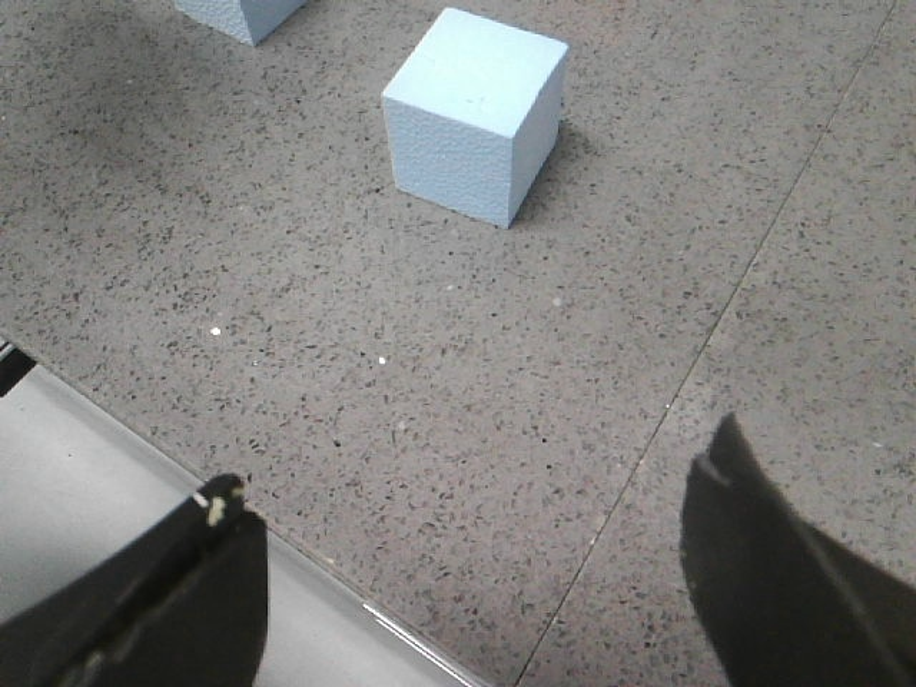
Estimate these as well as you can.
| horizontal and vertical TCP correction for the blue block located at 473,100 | 0.3 cm to the right and 5.6 cm up |
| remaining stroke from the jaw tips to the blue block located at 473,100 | 20.0 cm |
